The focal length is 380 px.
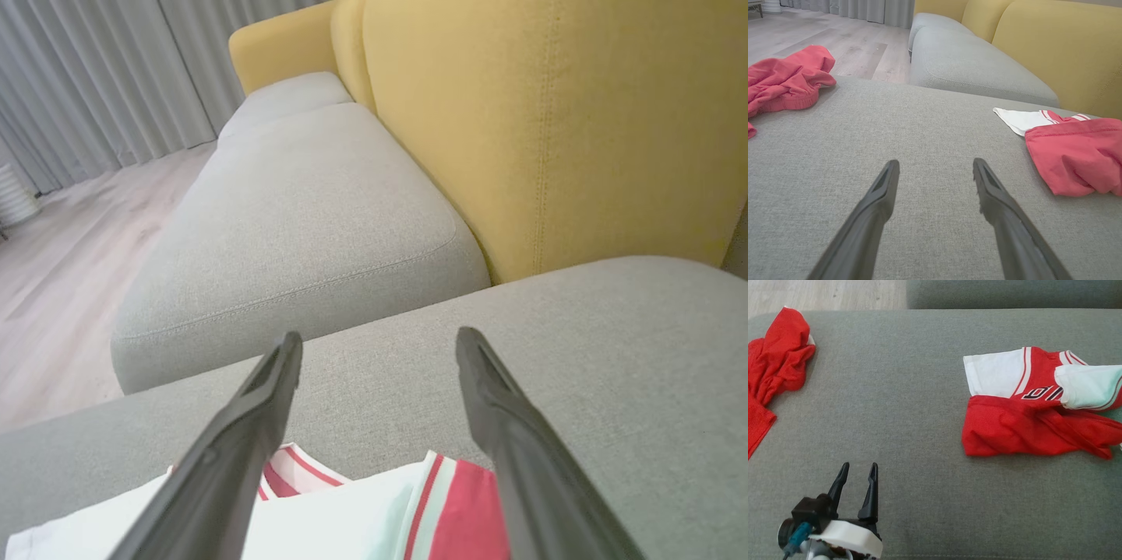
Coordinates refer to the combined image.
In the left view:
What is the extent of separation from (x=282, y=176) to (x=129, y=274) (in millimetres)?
1093

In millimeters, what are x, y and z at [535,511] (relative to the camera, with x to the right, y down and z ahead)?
(27, 38, 60)

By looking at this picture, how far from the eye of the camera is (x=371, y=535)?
169 millimetres

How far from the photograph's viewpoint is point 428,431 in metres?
0.24

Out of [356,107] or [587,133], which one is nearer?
[587,133]

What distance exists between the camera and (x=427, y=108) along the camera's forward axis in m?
0.74

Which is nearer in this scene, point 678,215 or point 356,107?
point 678,215

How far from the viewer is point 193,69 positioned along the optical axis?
316.1 centimetres

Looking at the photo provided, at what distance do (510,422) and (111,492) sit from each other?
30.6cm

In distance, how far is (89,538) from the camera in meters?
0.23

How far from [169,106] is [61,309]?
2.45 metres

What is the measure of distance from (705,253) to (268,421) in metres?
0.64

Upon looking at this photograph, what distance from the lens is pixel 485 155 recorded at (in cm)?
51.7

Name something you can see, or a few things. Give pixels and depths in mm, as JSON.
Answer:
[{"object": "yellow backrest", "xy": [575, 116], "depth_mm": 390}]

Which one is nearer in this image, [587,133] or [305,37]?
[587,133]

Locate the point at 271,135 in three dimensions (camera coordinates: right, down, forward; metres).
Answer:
(-0.300, -0.420, 1.150)

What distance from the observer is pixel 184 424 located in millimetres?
300

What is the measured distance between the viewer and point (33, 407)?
98.1 cm
